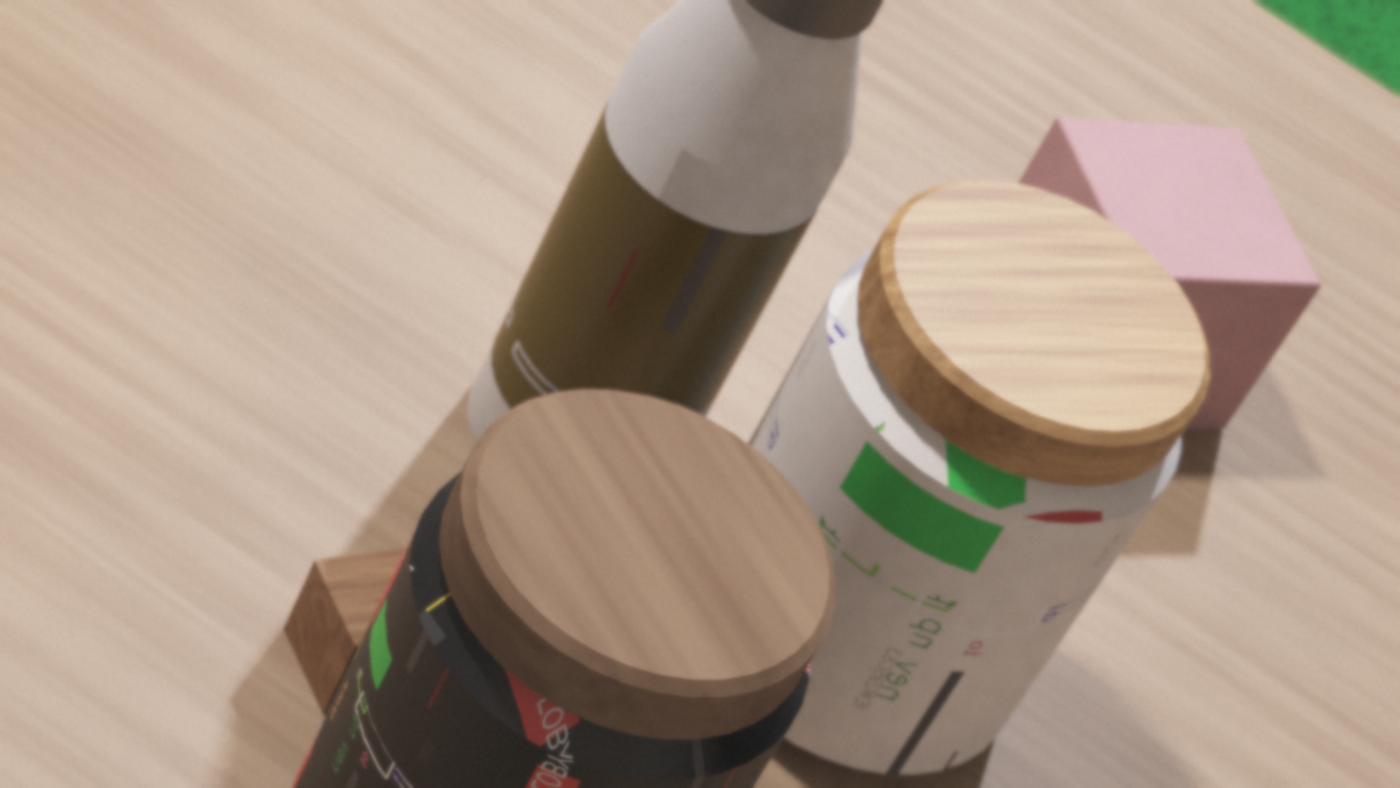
<question>Need depth of the jar @ column 975, row 457 from the camera. A rough figure will do.</question>
<answer>676 mm</answer>
<question>Does pixel column 826, row 586 fall at a range of less than 400 mm from the camera?</question>
<answer>no</answer>
<question>What is the true 3D distance from the jar @ column 975, row 457 to pixel column 661, row 758? A rough figure will do.</question>
<answer>101 mm</answer>
<question>what is distance of pixel column 661, row 758 to the camera
A rough figure will do.</question>
<answer>606 mm</answer>
<question>Which is nearer to us in this shot, pixel column 463, row 699 or pixel column 109, row 309?</question>
<answer>pixel column 463, row 699</answer>
<question>how far apart pixel column 109, row 309 and pixel column 463, row 699
A rough figure will do.</question>
<answer>174 mm</answer>
<question>Tell me the distance from the viewpoint to pixel column 183, row 563. A rough figure will do.</question>
<answer>709 mm</answer>
<question>Distance of pixel column 183, row 563 relative to pixel column 1119, row 323? A rough figure will do.</question>
<answer>180 mm</answer>
